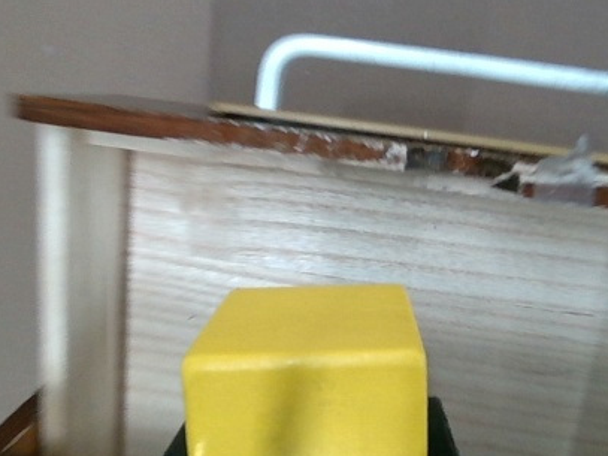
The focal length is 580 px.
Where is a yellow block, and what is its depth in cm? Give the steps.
Position in the image: (305, 419)
Endpoints: (186, 431), (428, 423)
Apparent size = √((428 − 186)² + (431 − 423)²) = 242 px
True size ≈ 5.1 cm
Depth = focal length × true size / apparent size = 580 × 5.1 / 242 = 12.2 cm
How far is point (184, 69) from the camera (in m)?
0.377
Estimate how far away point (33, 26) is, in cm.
37.5
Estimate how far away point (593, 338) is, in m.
0.276
